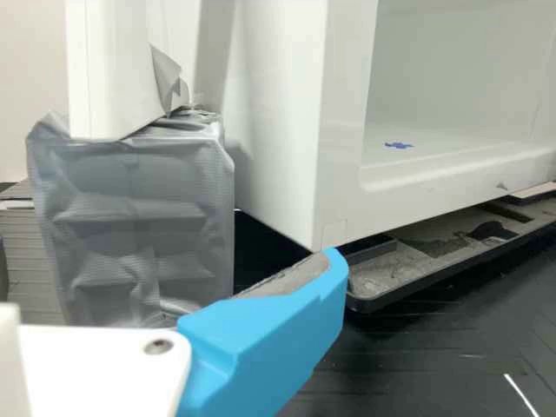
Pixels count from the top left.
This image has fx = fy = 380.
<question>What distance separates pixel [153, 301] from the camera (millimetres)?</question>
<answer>Approximately 214 millimetres</answer>
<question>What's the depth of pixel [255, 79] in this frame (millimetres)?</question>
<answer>Approximately 237 millimetres</answer>
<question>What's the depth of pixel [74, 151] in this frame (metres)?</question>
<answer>Approximately 0.180 metres</answer>
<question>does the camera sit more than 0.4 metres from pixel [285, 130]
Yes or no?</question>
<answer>No</answer>
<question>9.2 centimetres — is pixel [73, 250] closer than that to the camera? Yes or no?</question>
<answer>No</answer>
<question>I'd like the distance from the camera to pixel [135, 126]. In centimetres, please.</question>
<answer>Approximately 18.3 centimetres</answer>
